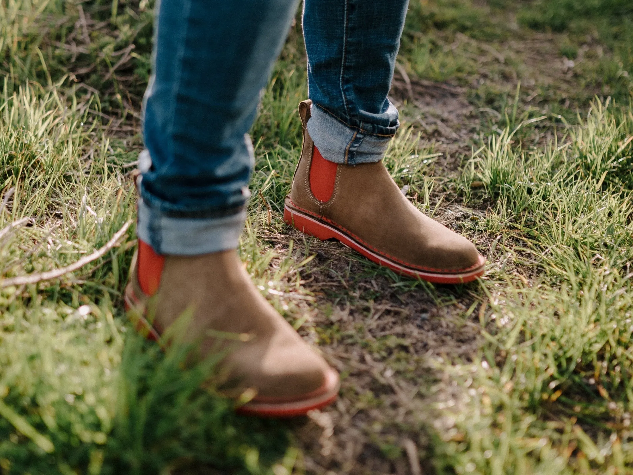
Give an estimate of the overall length of the tan suede boot @ column 232, row 329. Answer: Approximately 27.6 cm
Give an estimate of the overall length of the rolled denim cuff @ column 187, row 232. Answer: Approximately 11.8 cm
Give an estimate of the overall length of the suede upper @ column 379, row 214. Answer: Approximately 28.4 cm
Planning a pinch grasp on the red rubber sole @ column 255, row 402: how wide is it? Answer: Approximately 11.6 cm
Please work out how wide the suede upper @ column 379, row 214 is. Answer: Approximately 9.4 cm
